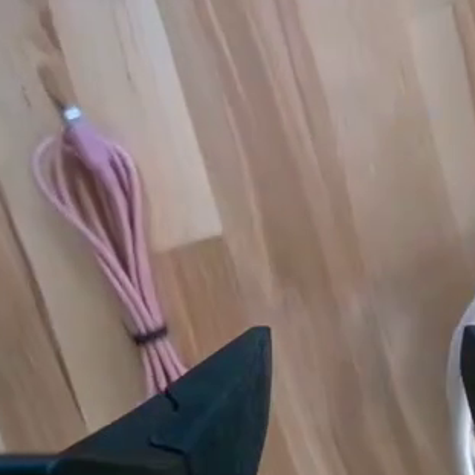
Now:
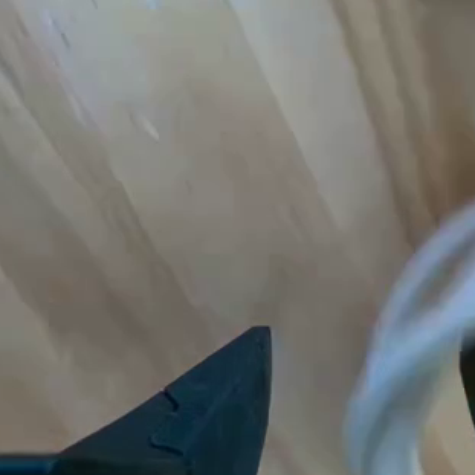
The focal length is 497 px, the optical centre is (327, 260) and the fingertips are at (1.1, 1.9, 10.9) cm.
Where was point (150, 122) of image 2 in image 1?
[373, 165]
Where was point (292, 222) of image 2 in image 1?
[433, 224]
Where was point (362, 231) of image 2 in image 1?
[471, 236]
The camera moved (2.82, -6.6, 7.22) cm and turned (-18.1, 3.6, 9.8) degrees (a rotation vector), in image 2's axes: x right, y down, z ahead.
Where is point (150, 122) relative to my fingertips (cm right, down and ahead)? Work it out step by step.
Match in image 1: (373, 165)
Lens distortion: small
With the camera's turn undone = (373, 165) rotated by (18.1, -3.6, -9.8) degrees = (312, -18)
Shift in x = 312 − 150 = 162 px
Pixels from centre = 312 − 327 = -15 px
Depth = (focal length × move right − pixels from centre × move ahead) ÷ shift = (497 × 2.82 − (-15) × 7.22) ÷ 162 = (1401.54 − (-108.3)) ÷ 162 = 1509.84 ÷ 162 = 9.3 cm
Right of the camera = (x − centre x) × depth ÷ focal length = (150 − 327) × 9.3 ÷ 497 = -3.3 cm
Down from the camera = (y − centre y) × depth ÷ focal length = (122 − 260) × 9.3 ÷ 497 = -2.6 cm
Offset = (right, down, depth) − fingertips = (-3.3, -2.6, 9.3) − (1.1, 1.9, 10.9) = (-4.4, -4.5, -1.6) cm
Would the fingertips close on that exact spot? no
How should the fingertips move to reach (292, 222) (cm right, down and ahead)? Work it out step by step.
Match in image 1: (433, 224)
Lens distortion: small
With the camera's turn undone = (433, 224) rotated by (18.1, -3.6, -9.8) degrees = (386, 42)
Shift in y = 42 − 222 = -180 px
Pixels from centre = 42 − 260 = -218 px
Depth = (focal length × move down − pixels from centre × move ahead) ÷ shift = (497 × (-6.6) − (-218) × 7.22) ÷ (-180) = (-3280.2 − (-1573.96)) ÷ (-180) = -1706.24 ÷ (-180) = 9.5 cm
Right of the camera = (x − centre x) × depth ÷ focal length = (292 − 327) × 9.5 ÷ 497 = -0.7 cm
Down from the camera = (y − centre y) × depth ÷ focal length = (222 − 260) × 9.5 ÷ 497 = -0.7 cm
Offset = (right, down, depth) − fingertips = (-0.7, -0.7, 9.5) − (1.1, 1.9, 10.9) = (-1.8, -2.6, -1.4) cm
Would the fingertips close on that exact spot? no
